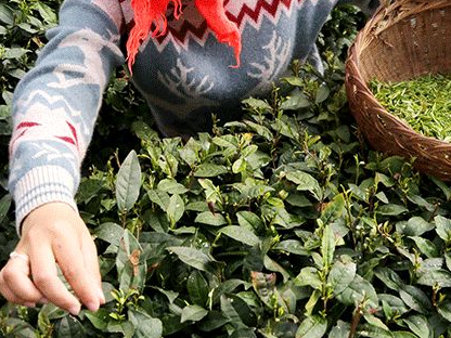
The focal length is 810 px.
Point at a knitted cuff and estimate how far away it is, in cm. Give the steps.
Location: (42, 190)
Endpoints: (13, 206), (72, 174)
Span in pixels = √((72 - 13)² + (206 - 174)²) = 67 px
Physical span ≈ 7.7 cm
Distance = focal length · physical span / span in pixels = 810 · 7.7 / 67 = 93.1 cm
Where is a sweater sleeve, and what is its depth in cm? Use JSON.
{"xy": [68, 85], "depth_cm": 107.6}
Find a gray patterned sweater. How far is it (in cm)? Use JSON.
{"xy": [185, 47], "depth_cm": 126.5}
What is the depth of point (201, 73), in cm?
128.3
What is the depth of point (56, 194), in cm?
94.0
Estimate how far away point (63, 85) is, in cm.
107.1
